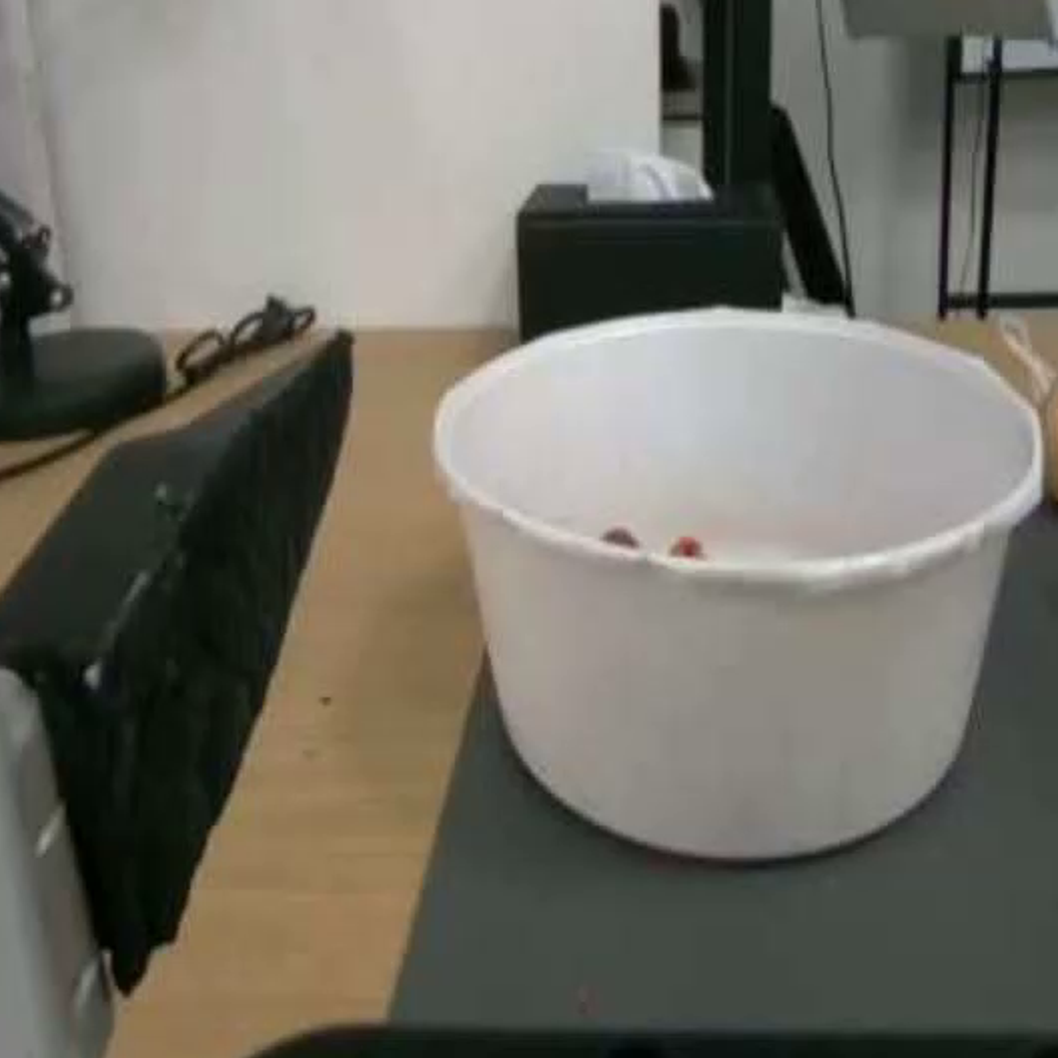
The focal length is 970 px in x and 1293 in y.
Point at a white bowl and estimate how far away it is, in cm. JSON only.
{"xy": [758, 700], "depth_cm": 28.9}
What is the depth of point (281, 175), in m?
0.826
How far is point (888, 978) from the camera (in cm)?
28.2
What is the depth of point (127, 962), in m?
0.082
